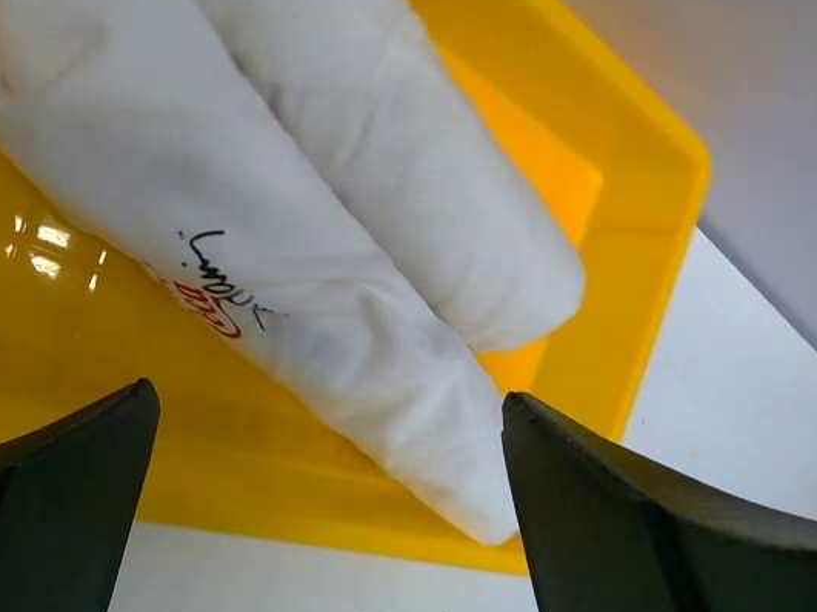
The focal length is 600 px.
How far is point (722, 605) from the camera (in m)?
0.061
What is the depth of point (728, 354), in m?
0.486
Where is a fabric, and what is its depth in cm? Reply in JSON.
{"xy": [88, 63], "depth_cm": 16.3}
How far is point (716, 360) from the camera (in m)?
0.478
